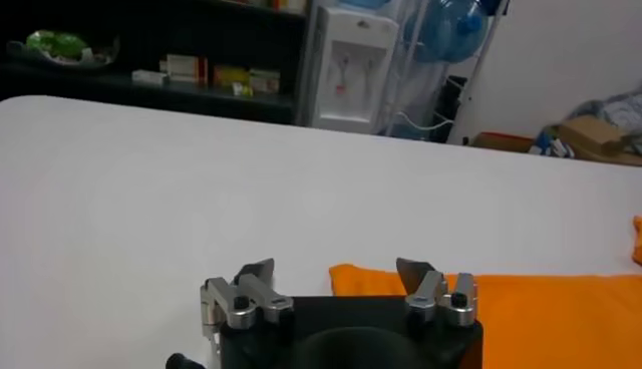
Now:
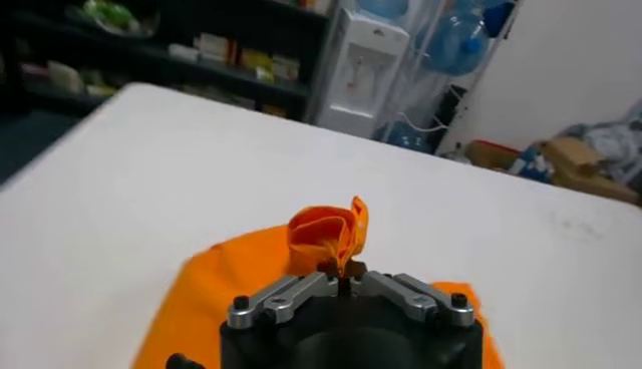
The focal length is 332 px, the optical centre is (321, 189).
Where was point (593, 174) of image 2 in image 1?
[618, 152]
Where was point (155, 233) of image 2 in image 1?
out of view
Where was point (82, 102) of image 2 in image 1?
hidden
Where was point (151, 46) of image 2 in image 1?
[114, 75]
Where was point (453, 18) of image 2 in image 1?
[443, 0]
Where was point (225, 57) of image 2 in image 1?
[196, 77]
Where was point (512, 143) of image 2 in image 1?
[521, 132]
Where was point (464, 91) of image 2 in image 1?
[465, 80]
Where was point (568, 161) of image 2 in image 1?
[589, 141]
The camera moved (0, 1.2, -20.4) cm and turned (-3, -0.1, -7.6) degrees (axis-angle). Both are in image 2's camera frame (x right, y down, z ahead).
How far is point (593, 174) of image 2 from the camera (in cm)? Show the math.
Same point in image 1: (618, 152)
Lens distortion: small
Corrected for the turn = (618, 152) rotated by (3, 0.1, 7.6) degrees = (624, 174)
Shift in x = 624 - 593 = 31 px
Pixels from centre = 624 - 321 = 303 px
Depth = (focal length × move right - pixels from centre × move ahead) / shift = (332 × 0 - 303 × (-20.4)) / 31 = (0 - (-6181.2)) / 31 = 6181.2 / 31 = 199.4 cm
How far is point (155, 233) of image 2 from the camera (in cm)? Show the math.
Same point in image 1: out of view, so can't triangulate
Depth ≈ 35.5 cm
